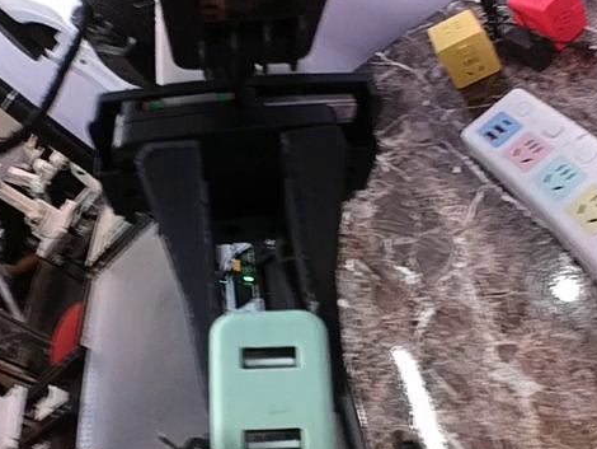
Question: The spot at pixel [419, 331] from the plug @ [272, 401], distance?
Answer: approx 279 millimeters

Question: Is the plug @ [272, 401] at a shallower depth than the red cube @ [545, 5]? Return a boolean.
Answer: True

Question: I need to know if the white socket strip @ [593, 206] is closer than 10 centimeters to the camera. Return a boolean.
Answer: False

